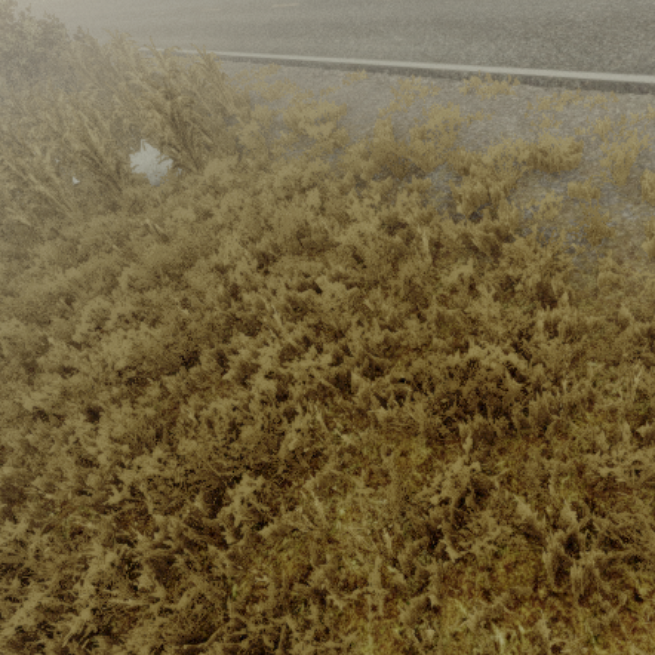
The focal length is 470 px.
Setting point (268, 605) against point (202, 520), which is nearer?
point (268, 605)

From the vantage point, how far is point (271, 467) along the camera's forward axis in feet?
16.1

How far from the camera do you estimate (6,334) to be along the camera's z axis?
731 centimetres

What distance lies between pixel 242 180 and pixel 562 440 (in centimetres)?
683

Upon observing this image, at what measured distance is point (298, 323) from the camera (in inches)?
221

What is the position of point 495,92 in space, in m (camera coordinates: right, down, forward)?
(2.96, -4.15, 7.64)

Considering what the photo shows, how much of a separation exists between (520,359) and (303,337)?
2.48 meters

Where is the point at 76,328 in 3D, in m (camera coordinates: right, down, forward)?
(-3.56, -0.05, 7.40)

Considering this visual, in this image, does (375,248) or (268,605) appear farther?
(375,248)

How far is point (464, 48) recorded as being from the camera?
897 centimetres

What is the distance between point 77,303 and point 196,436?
3925 millimetres

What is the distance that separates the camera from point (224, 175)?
28.0ft

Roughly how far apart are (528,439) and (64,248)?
8619mm

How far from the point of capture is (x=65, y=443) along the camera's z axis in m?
6.09

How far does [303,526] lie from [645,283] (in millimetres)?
3919

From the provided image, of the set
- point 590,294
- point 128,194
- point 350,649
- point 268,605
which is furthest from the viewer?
point 128,194

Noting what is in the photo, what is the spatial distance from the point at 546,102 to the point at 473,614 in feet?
22.5

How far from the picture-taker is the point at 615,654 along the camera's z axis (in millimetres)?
3024

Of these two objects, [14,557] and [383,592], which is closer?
[383,592]

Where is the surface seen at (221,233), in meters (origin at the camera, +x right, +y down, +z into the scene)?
(-1.58, -1.48, 7.39)

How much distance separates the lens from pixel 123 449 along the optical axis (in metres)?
5.03

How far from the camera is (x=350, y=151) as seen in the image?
767 centimetres

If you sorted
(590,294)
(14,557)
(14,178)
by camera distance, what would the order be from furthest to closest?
(14,178) > (14,557) > (590,294)
